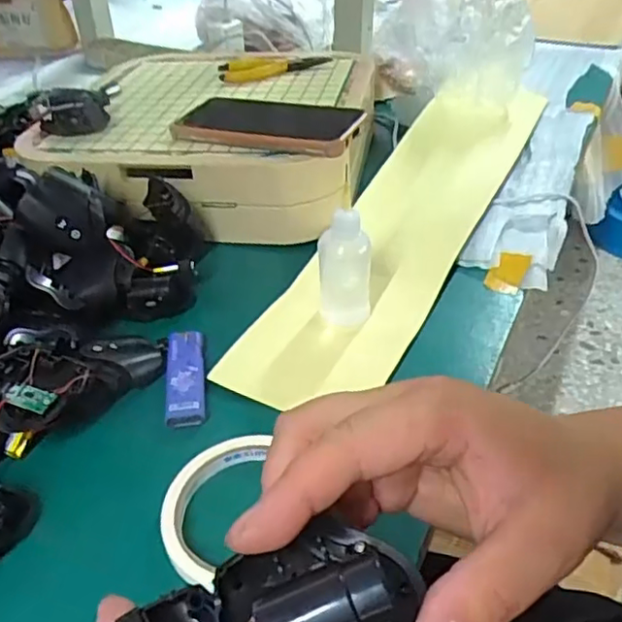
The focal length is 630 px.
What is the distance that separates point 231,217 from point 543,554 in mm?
392

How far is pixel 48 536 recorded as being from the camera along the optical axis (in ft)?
1.066

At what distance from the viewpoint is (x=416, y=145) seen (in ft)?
1.983

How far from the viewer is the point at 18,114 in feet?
2.124

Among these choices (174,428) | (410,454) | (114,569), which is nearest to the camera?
(410,454)

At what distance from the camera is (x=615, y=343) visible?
1.521 meters

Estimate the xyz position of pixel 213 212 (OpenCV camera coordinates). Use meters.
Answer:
(-0.081, -0.082, 0.524)

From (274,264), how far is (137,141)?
0.162 metres

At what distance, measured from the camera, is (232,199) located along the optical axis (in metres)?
0.516

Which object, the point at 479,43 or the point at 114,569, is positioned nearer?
the point at 114,569

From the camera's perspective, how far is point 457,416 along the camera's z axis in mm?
202

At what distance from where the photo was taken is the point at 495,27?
2.069 feet

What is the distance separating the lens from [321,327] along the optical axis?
452 millimetres

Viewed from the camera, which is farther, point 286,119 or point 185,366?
point 286,119

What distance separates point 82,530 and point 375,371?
0.206 meters

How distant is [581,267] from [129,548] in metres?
1.692

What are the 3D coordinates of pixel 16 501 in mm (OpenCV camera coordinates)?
(-159, 103, 335)

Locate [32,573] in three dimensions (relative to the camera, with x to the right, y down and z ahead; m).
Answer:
(-0.140, 0.132, 0.311)

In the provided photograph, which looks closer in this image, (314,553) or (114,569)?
(314,553)

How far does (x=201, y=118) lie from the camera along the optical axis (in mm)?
566

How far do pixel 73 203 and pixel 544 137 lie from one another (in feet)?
1.671

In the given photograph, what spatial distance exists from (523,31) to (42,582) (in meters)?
0.645

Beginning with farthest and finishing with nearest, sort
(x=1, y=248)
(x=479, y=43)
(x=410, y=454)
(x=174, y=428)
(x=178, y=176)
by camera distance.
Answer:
(x=479, y=43)
(x=178, y=176)
(x=1, y=248)
(x=174, y=428)
(x=410, y=454)
